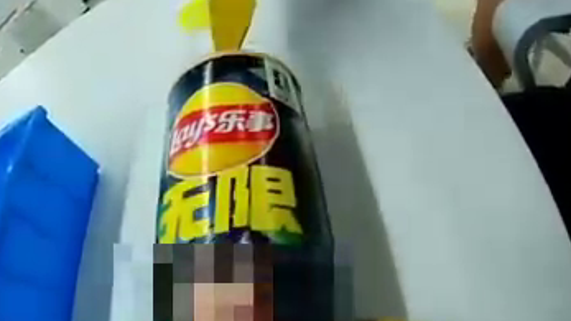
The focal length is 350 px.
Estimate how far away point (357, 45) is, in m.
0.22
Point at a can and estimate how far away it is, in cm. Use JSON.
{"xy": [239, 173], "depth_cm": 10.8}
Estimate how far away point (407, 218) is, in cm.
14.3
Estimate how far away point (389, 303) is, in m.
0.13
